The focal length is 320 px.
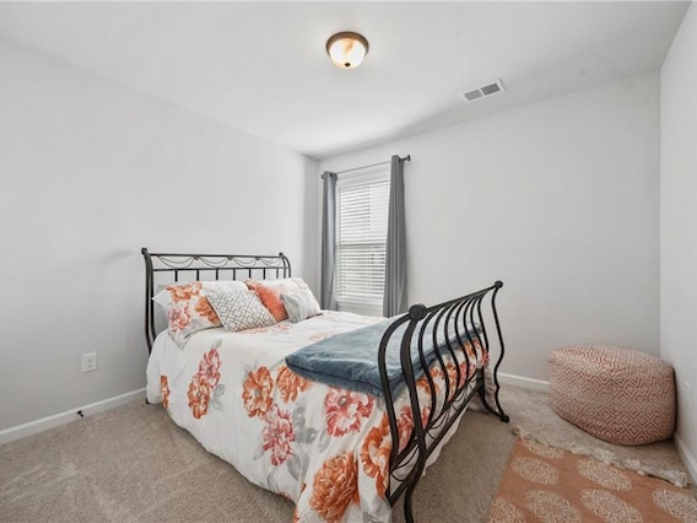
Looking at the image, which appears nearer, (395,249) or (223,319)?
(223,319)

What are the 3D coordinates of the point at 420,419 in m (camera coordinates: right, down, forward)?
(0.25, 0.55, 1.12)

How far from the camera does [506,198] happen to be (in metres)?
2.84

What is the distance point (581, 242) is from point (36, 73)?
3961mm

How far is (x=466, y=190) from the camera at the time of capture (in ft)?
9.98

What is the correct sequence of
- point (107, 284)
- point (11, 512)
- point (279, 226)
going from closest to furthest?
point (11, 512), point (107, 284), point (279, 226)

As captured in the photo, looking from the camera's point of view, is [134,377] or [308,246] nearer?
[134,377]

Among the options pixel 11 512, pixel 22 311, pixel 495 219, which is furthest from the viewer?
pixel 495 219

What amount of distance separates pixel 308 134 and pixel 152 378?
259 cm

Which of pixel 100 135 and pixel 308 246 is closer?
pixel 100 135

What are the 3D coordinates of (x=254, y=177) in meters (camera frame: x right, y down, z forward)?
(-0.99, -0.89, 3.38)

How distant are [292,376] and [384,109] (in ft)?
7.78

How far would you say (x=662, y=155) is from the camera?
2198mm

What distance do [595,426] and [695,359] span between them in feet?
2.16

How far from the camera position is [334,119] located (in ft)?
9.86

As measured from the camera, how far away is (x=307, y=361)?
1368 millimetres

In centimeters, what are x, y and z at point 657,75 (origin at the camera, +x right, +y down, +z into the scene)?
(216, -131, 226)

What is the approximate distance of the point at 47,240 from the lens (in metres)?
2.06

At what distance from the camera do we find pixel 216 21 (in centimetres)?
181

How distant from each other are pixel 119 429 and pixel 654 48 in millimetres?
4166

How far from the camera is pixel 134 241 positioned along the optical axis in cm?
247

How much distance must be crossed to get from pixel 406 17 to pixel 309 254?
274cm

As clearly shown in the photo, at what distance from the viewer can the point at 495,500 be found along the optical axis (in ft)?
4.78
